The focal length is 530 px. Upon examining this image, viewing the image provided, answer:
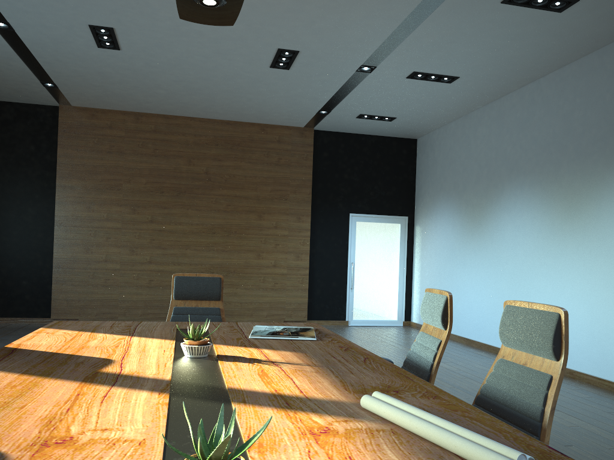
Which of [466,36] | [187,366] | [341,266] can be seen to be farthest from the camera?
[341,266]

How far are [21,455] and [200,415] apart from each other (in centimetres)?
49

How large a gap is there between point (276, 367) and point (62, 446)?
1.11 metres

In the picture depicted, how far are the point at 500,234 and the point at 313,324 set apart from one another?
4.73m

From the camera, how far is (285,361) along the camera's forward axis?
242 cm

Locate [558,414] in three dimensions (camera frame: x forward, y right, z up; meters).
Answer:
(4.60, 2.18, -1.38)

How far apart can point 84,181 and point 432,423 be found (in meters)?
8.82

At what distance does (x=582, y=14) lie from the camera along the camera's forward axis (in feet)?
16.7

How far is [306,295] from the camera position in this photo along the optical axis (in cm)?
992

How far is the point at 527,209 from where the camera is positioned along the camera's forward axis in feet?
23.1

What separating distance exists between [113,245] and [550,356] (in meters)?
8.32

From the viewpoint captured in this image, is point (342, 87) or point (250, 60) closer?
point (250, 60)

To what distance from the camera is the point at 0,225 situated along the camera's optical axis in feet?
29.0

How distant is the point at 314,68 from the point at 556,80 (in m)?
3.01

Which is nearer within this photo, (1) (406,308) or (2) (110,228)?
(2) (110,228)

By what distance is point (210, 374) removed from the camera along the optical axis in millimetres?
2130

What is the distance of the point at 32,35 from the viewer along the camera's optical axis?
609 cm

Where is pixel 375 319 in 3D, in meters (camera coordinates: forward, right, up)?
(10.36, 1.33, -1.27)

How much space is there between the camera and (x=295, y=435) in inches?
55.8

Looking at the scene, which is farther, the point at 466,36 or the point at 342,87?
the point at 342,87

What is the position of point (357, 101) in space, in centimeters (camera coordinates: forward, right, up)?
(818, 78, 236)

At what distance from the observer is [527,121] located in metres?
7.10

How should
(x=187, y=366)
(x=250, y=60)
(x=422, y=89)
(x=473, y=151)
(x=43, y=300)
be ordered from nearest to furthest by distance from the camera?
1. (x=187, y=366)
2. (x=250, y=60)
3. (x=422, y=89)
4. (x=473, y=151)
5. (x=43, y=300)
